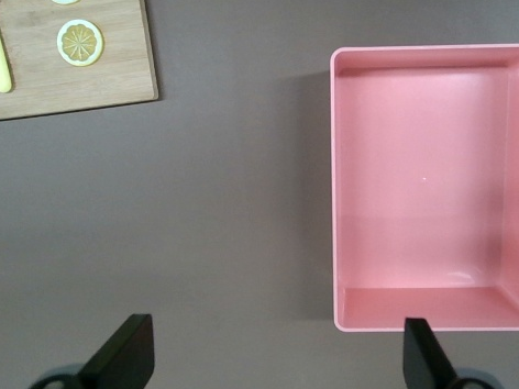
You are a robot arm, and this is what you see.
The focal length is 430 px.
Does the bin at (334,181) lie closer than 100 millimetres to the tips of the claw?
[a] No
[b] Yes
[a]
